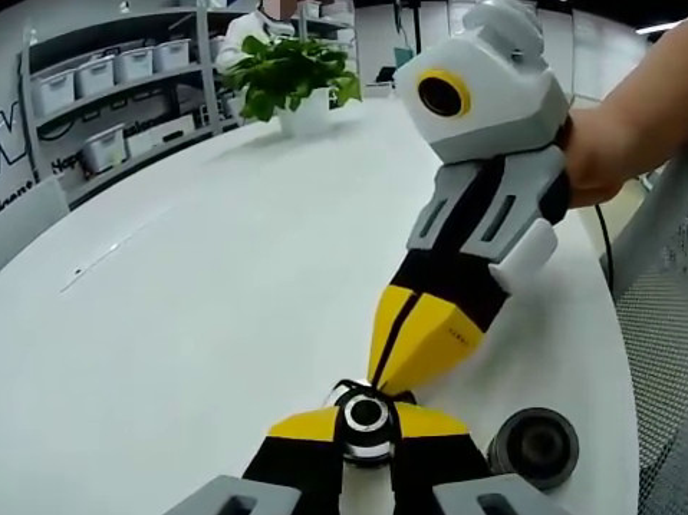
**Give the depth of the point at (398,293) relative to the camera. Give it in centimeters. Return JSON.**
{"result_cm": 14.0}

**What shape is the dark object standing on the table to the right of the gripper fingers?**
It is a short cylinder with a round opening on top.

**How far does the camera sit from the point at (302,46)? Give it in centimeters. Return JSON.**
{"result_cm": 64.6}

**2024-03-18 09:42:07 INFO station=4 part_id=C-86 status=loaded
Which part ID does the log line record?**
C-86

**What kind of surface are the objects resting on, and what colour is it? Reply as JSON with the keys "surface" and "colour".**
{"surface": "table", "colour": "white"}

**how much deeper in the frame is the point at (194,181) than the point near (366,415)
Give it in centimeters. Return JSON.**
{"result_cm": 43.1}

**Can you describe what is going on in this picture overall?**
Two grippers with yellow and black fingers meet over a small, round silver and black part on a white table, and a person's arm is visible behind the upper gripper. A dark cylindrical part sits nearby on the table. A leafy green plant and shelves of pale bins are in the background.

